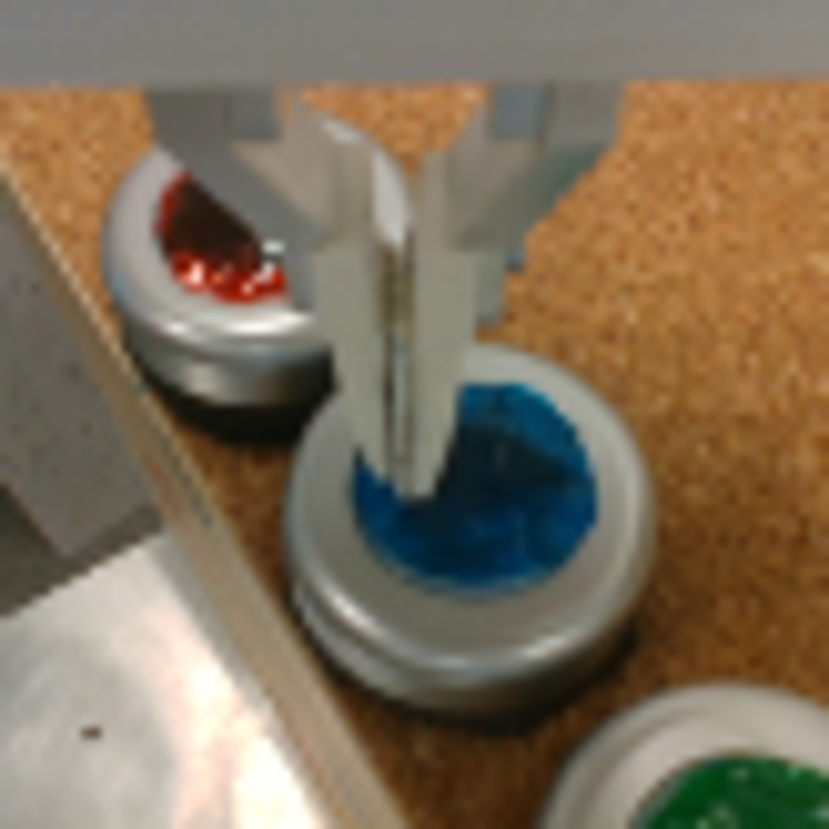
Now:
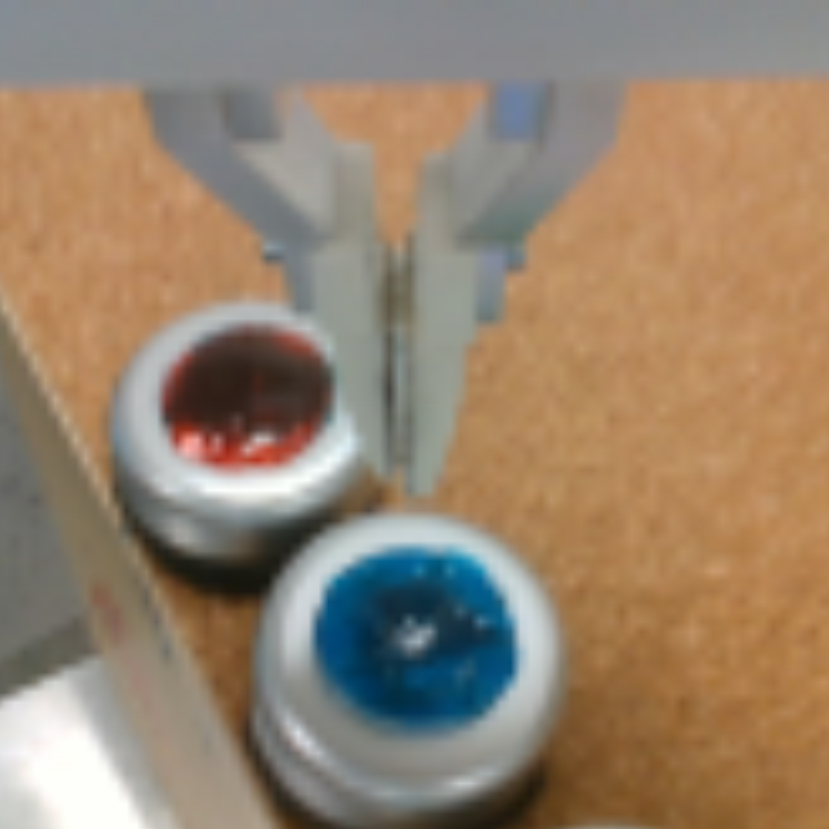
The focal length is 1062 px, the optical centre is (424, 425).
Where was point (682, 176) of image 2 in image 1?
out of view
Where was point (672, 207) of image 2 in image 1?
out of view
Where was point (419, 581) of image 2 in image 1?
[472, 422]
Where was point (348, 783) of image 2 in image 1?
[405, 655]
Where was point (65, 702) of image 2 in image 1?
[145, 574]
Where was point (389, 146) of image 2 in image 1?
out of view
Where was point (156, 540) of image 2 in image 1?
[173, 390]
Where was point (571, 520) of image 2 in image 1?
[653, 339]
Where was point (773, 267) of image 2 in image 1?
out of view
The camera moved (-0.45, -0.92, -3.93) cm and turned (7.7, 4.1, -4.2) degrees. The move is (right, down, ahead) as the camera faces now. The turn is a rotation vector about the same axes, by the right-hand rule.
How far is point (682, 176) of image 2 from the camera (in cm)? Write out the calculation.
Same point in image 1: out of view, so can't triangulate
Depth ≈ 37.9 cm
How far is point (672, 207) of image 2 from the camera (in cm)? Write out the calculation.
Same point in image 1: out of view, so can't triangulate
Depth ≈ 37.0 cm
